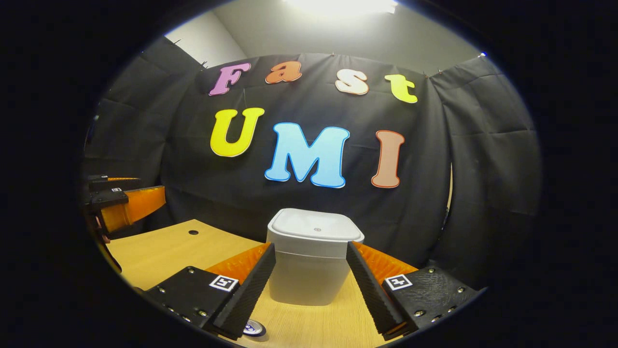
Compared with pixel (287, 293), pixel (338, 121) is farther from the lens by 16 inches.
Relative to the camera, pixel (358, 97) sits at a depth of 26 inches.
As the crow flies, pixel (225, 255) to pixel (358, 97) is 41 inches.
